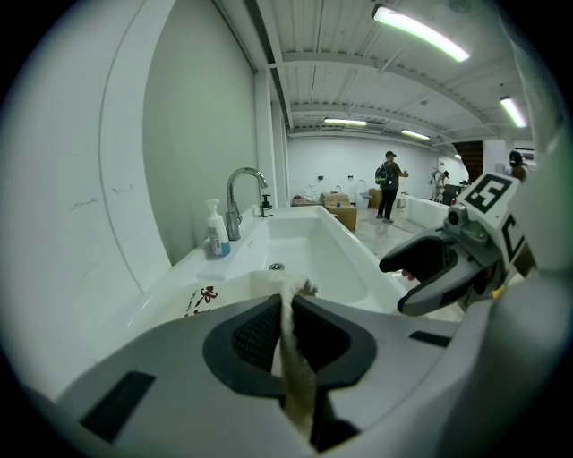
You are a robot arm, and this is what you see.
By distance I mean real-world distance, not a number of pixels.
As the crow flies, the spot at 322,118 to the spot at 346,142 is 1.20 meters.
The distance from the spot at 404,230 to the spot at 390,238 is 0.70 meters.
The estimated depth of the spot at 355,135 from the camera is 3.62 meters.
